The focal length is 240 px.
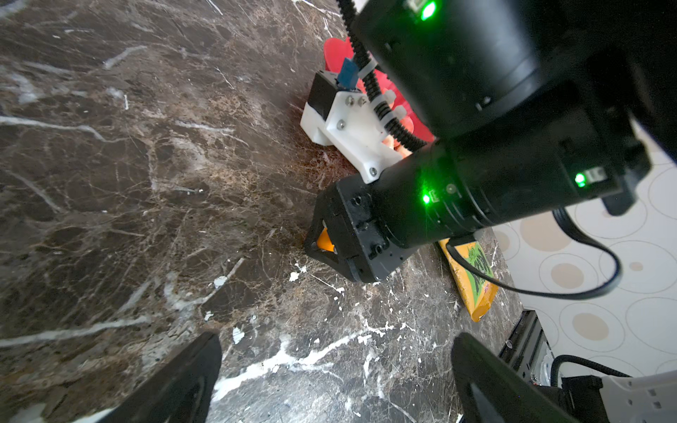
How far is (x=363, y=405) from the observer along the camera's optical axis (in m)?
0.222

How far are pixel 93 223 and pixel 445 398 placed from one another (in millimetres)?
391

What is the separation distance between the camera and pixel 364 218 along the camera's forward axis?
0.154 m

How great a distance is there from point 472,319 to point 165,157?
45.4cm

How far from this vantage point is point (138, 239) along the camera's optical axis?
0.517 feet

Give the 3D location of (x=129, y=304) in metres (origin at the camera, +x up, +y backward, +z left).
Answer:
(-0.054, -0.145, 0.126)

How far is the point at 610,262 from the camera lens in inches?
20.82

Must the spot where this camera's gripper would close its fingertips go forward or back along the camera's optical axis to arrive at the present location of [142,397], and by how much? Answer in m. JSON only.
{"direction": "back", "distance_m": 0.032}

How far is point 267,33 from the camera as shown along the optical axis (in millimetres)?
311

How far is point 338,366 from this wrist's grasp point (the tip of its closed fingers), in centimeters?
15.0

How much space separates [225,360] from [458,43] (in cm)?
21.0

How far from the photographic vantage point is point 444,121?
0.098 m

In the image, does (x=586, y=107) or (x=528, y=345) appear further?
(x=528, y=345)

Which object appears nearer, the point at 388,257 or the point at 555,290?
the point at 388,257

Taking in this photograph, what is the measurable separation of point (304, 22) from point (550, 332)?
864mm

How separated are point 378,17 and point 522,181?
8.6 cm

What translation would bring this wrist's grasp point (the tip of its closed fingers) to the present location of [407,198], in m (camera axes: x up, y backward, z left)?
(0.057, -0.047, -0.043)

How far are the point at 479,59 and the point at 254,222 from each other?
190mm

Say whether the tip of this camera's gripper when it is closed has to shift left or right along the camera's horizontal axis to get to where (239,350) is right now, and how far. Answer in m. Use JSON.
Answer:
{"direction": "left", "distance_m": 0.070}

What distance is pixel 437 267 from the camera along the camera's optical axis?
0.385m

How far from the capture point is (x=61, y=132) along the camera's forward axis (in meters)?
0.151

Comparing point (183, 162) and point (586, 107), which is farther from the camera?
point (183, 162)

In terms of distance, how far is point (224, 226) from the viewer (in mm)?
195

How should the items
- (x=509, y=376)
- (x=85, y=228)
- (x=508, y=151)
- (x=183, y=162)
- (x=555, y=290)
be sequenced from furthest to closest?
1. (x=555, y=290)
2. (x=183, y=162)
3. (x=85, y=228)
4. (x=508, y=151)
5. (x=509, y=376)

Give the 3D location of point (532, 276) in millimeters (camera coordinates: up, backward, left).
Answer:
(-163, -628, -525)

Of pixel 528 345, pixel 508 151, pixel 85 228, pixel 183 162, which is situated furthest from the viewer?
pixel 528 345

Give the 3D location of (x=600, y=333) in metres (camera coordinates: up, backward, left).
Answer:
(-0.265, -0.545, -0.612)
